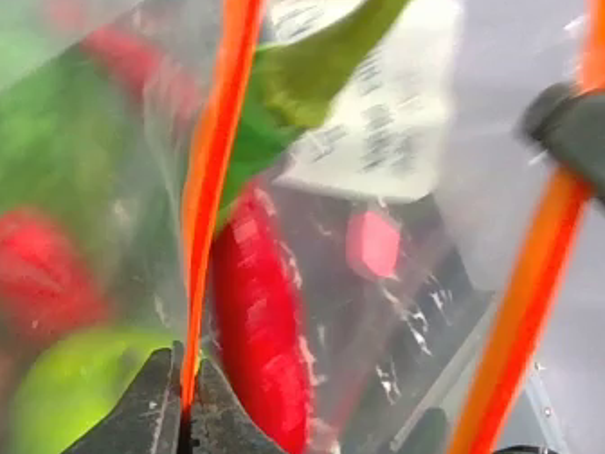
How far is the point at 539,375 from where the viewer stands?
2.683ft

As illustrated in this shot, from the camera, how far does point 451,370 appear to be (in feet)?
2.294

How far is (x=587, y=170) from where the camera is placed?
17.3 centimetres

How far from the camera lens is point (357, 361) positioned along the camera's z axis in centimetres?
59.2

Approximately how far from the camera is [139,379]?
4.85 inches

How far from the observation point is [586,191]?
0.584 ft

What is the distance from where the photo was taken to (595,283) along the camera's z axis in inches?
29.54

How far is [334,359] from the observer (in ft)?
1.873
